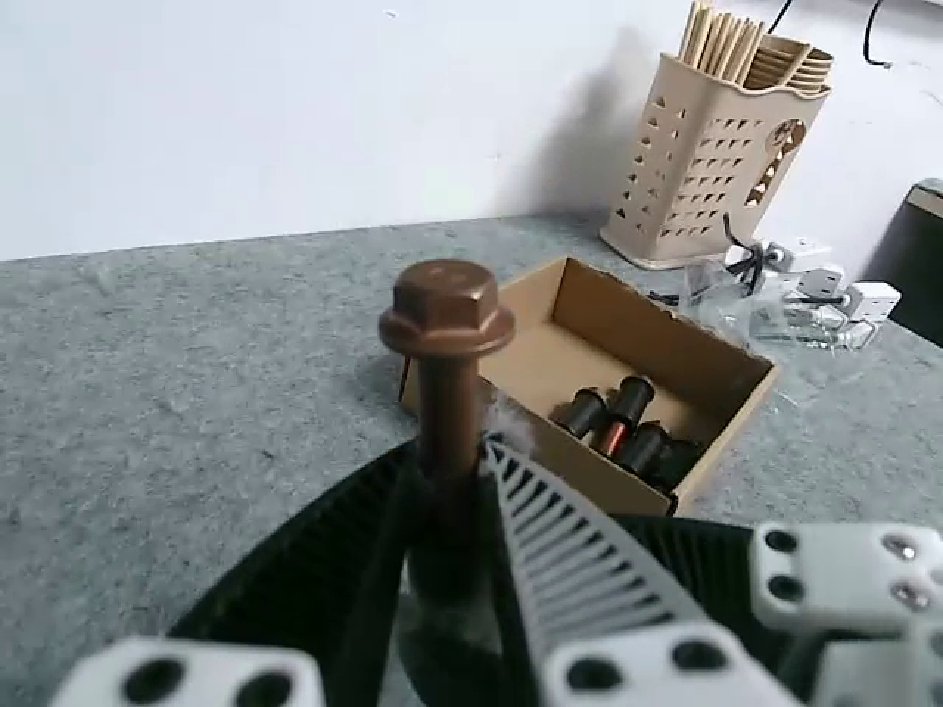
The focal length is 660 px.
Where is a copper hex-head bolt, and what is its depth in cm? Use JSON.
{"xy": [448, 315], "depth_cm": 10.3}
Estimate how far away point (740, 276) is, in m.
0.496
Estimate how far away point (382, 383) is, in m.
0.360
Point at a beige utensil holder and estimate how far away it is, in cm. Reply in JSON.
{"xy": [721, 146], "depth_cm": 50.4}
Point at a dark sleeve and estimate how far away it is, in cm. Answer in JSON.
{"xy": [438, 566], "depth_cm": 12.4}
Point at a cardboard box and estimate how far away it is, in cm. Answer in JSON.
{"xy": [731, 427], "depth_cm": 30.5}
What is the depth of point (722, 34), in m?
0.489
